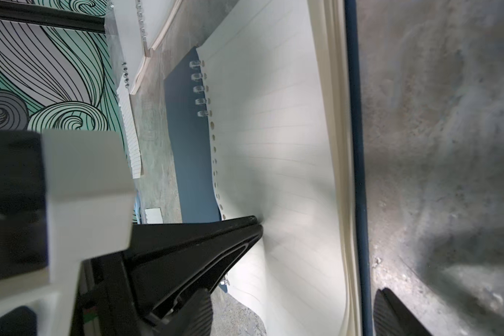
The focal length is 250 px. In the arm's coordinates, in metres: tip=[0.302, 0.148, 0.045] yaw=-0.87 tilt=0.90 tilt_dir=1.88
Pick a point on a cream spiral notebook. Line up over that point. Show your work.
Cream spiral notebook: pixel (272, 54)
Spot straight below the gripper: (356, 261)
Gap right in the image ≈ -0.060 m
Gap up in the image ≈ 0.100 m
Image right, in the arm's axes = (cos(yaw), sin(yaw)) = (cos(-0.87), sin(-0.87)) = (0.645, -0.764)
Image up, in the arm's axes = (-sin(yaw), cos(yaw)) = (0.764, 0.645)
Move = gap right × image right + gap up × image up = -0.060 × (0.645, -0.764) + 0.100 × (0.764, 0.645) = (0.038, 0.110) m
New position = tip + move = (0.302, 0.148) + (0.038, 0.110) = (0.340, 0.258) m
Distance to move = √(0.038² + 0.110²) = 0.116 m
Lined up before the move (within 0.02 m)? 0.116 ≥ 0.02, so no
